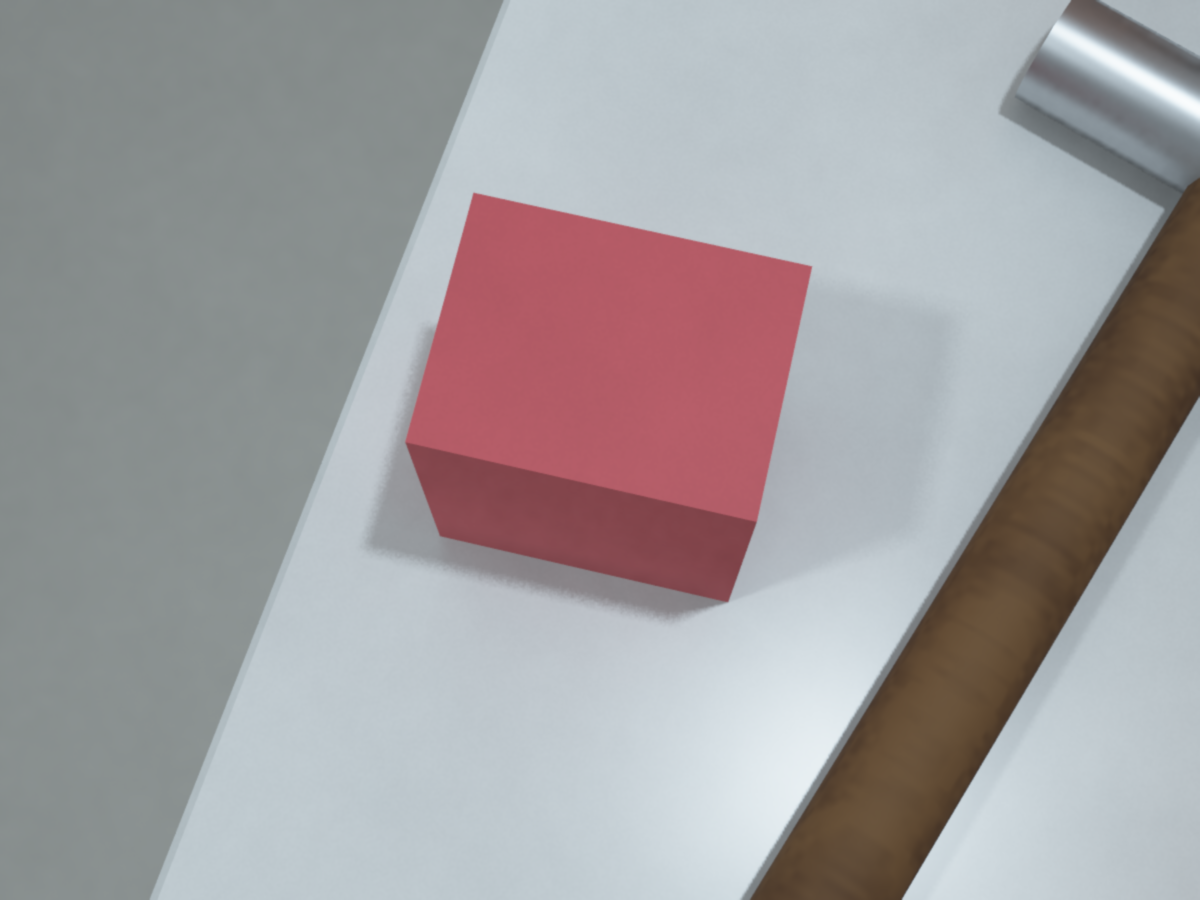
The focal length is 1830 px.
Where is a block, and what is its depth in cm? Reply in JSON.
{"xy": [605, 395], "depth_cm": 32.4}
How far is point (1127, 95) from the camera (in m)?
0.394
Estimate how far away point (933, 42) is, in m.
0.424
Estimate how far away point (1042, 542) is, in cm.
36.6
